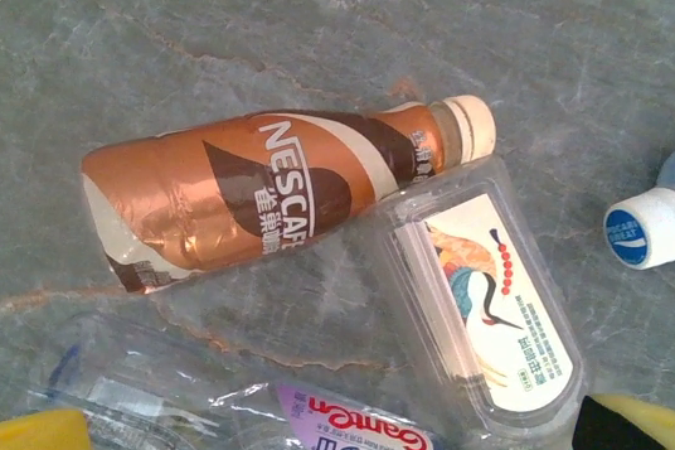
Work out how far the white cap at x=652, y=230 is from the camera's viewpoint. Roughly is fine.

approx. 196 mm

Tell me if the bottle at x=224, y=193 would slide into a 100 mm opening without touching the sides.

yes

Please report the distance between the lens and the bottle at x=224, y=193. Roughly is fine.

approx. 169 mm

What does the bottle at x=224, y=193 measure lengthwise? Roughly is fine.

approx. 161 mm

